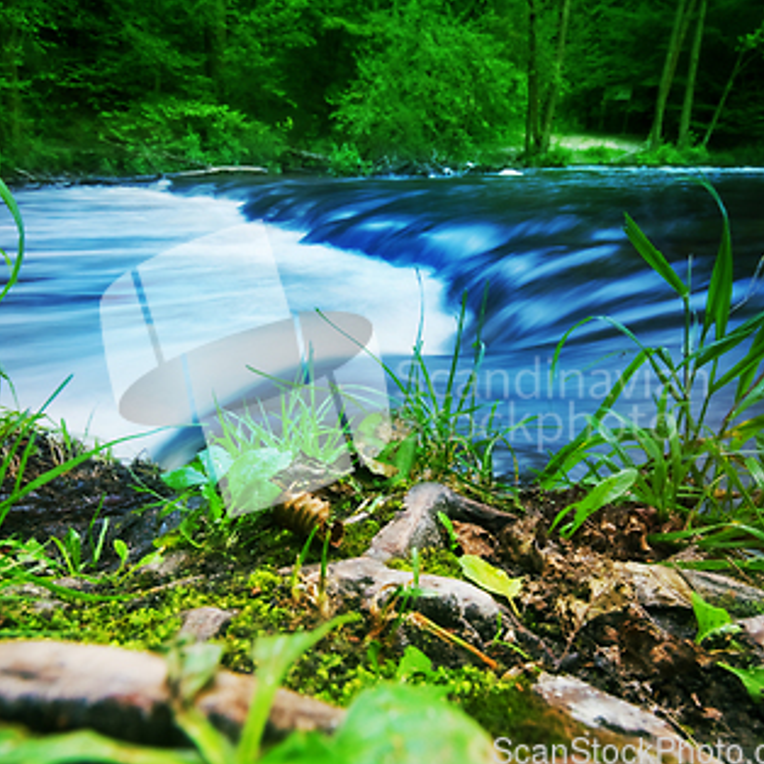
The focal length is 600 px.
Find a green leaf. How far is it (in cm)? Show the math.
Pixel: (597, 500)
Edge pixels: (551, 529), (636, 470)
Apparent span = √((636 − 551)² + (529 − 470)²) = 103 px
Real span ≈ 8.6 cm
Distance = focal length × real span / apparent span = 600 × 8.6 / 103 = 50.1 cm
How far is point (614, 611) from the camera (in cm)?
42.2
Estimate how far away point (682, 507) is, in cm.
57.6
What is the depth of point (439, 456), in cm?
65.8
